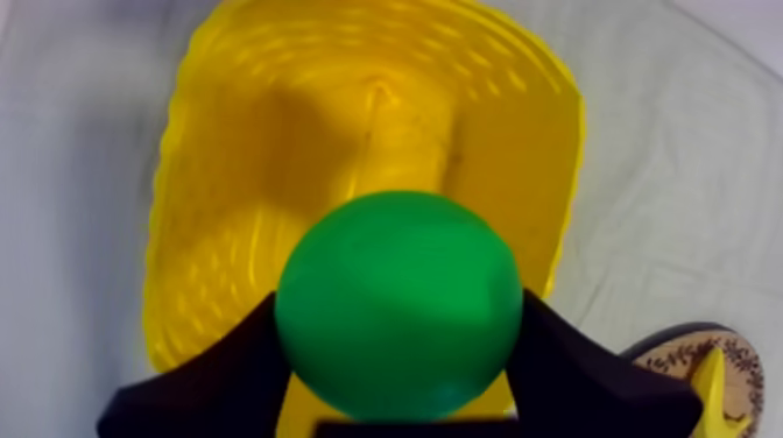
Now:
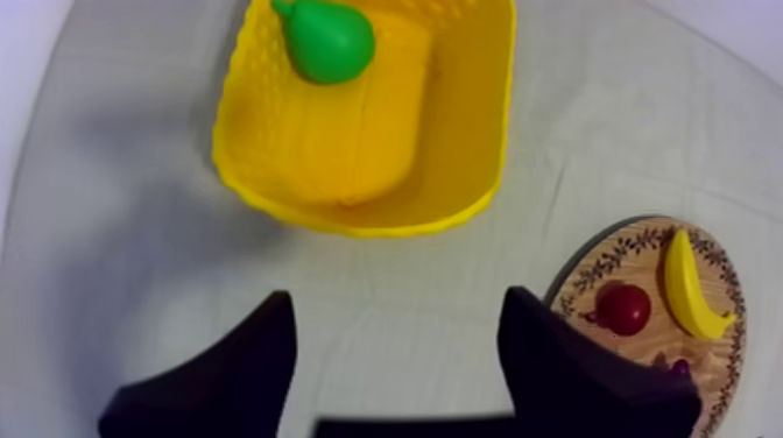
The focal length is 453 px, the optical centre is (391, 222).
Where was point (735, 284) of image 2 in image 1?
[759, 387]
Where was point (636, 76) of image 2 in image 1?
[710, 150]
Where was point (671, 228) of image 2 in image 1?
[708, 343]
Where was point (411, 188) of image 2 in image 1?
hidden
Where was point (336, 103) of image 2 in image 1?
[317, 201]
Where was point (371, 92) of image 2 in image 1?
[365, 186]
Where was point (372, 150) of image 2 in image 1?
hidden
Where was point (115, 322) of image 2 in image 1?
[90, 419]
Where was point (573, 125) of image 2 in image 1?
[626, 221]
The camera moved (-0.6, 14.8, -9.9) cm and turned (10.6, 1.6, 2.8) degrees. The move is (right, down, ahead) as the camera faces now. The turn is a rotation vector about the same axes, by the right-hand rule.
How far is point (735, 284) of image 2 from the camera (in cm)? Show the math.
Same point in image 1: (759, 387)
Lens distortion: too large to triangulate
Depth ≈ 41.6 cm
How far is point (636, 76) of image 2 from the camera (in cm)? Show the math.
Same point in image 1: (710, 150)
Lens distortion: too large to triangulate
Depth ≈ 43.1 cm
